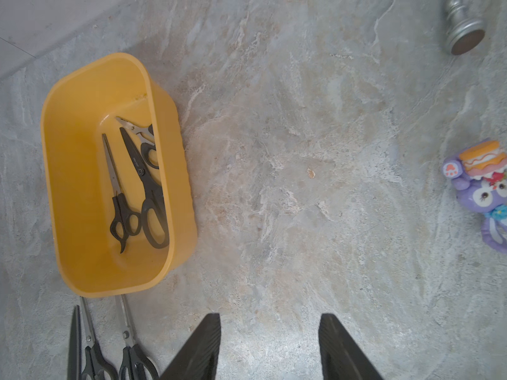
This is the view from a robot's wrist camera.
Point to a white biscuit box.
not in this picture
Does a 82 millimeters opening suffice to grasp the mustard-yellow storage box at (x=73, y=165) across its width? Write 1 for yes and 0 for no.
0
